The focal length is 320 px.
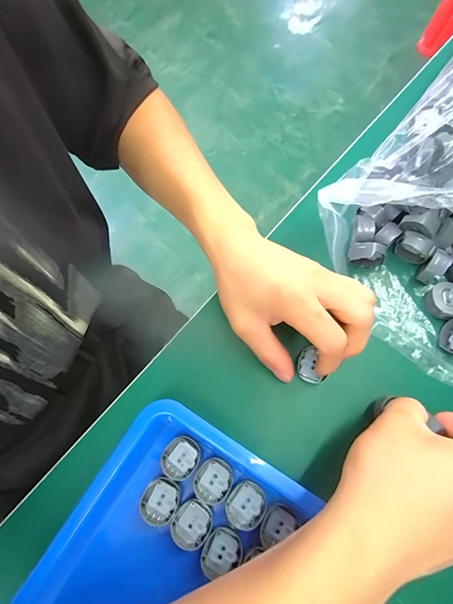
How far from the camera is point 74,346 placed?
27.7cm

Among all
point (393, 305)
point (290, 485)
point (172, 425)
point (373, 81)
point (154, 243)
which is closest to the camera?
point (290, 485)

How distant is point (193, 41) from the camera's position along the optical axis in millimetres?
1560

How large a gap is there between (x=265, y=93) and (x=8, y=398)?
1485mm

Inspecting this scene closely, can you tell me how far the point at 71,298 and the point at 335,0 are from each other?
6.799 feet

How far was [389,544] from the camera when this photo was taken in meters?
0.144

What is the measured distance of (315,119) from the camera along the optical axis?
1277mm

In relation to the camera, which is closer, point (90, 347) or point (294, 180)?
point (90, 347)

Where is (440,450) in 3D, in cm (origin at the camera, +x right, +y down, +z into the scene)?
(11.2, 7.8, 16.7)

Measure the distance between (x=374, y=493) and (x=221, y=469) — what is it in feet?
0.345

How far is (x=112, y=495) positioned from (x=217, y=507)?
0.074 meters

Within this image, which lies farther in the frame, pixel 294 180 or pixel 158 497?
pixel 294 180

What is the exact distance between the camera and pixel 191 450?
0.763 feet

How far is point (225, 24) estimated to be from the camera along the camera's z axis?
1.474 meters

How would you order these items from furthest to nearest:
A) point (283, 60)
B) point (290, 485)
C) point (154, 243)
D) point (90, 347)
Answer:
point (283, 60), point (154, 243), point (90, 347), point (290, 485)

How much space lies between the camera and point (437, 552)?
0.145 meters

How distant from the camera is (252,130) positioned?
4.423ft

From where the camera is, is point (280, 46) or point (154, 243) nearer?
point (154, 243)

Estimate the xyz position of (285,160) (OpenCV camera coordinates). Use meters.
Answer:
(0.229, -0.554, 1.252)

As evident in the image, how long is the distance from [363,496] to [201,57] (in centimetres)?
190.0

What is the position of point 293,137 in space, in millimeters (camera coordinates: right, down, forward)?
(265, -653, 1268)

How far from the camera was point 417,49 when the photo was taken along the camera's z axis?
54.18 inches

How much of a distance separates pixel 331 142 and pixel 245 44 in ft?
2.124
